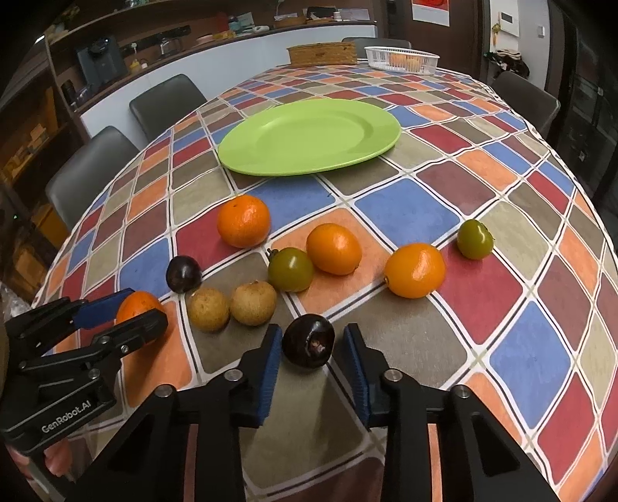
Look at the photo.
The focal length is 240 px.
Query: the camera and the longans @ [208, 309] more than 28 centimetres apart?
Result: no
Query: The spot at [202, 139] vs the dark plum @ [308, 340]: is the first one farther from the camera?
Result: yes
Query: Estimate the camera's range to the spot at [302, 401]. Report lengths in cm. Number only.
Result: 11
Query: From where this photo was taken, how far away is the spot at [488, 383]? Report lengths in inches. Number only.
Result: 4
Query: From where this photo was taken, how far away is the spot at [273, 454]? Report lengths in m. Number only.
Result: 0.10
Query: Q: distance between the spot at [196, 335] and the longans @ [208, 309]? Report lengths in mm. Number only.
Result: 32
